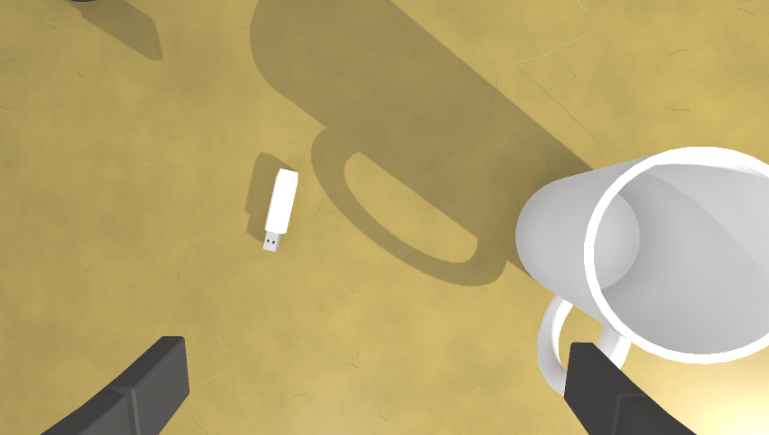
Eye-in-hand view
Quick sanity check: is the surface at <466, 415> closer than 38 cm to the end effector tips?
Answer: Yes
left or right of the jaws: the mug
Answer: Pretty sure it's right.
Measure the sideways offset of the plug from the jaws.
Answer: 6 cm to the left to line up with the plug.
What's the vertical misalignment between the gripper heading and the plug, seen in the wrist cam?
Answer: Offset is 2 cm up.
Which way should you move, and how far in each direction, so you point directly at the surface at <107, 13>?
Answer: Roughly 18 cm to the left and 14 cm up.
